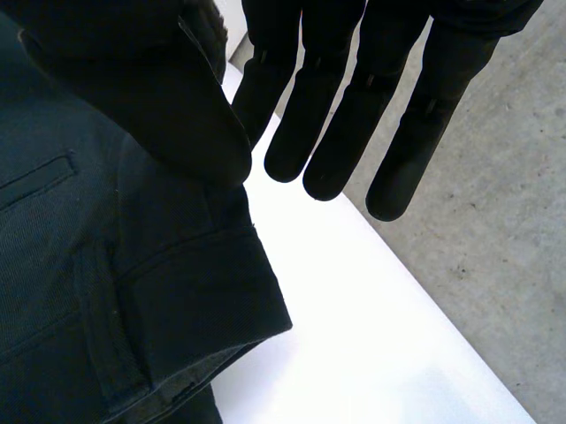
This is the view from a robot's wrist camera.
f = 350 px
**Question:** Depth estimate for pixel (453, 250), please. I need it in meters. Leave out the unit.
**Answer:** 0.63

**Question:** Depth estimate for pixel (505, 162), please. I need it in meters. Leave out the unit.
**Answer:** 0.58

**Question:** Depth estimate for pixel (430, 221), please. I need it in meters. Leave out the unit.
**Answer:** 0.65

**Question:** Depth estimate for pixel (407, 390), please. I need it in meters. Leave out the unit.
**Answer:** 0.39

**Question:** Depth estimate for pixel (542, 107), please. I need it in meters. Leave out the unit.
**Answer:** 0.55

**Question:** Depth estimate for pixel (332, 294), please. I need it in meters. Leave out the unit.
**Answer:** 0.43

